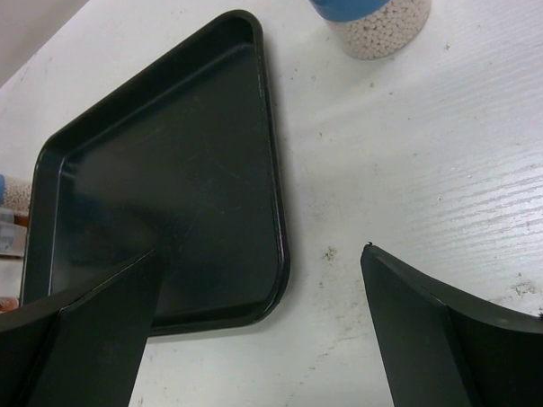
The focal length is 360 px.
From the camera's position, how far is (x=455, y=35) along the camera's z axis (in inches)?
7.83

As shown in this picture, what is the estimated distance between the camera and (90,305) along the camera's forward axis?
0.091 metres

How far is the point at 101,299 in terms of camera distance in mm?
97

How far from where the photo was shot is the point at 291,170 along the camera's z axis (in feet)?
0.792

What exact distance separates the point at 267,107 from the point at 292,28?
0.080 m

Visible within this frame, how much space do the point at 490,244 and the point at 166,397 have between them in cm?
24.1

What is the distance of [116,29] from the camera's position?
43.7 centimetres

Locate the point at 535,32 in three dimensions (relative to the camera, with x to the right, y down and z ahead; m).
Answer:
(0.132, -0.086, 0.176)

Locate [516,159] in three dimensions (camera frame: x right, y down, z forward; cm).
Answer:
(11.8, -2.1, 16.8)

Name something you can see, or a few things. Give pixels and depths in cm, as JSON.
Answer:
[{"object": "blue-banded bottle", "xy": [370, 13], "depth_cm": 18.7}]

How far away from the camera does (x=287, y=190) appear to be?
0.240 m

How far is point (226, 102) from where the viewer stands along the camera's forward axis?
0.293 m

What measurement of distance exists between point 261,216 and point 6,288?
16.01 inches

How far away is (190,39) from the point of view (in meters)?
0.303

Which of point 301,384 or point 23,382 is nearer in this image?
point 23,382

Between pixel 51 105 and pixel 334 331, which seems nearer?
pixel 334 331

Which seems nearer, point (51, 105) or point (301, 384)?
point (301, 384)

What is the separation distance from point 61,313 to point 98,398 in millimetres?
30
